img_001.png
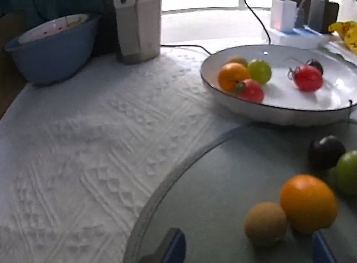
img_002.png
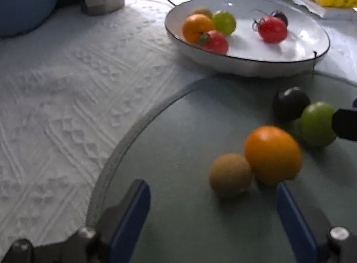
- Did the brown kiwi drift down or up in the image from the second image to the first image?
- Down
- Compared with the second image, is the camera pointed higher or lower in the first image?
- Higher
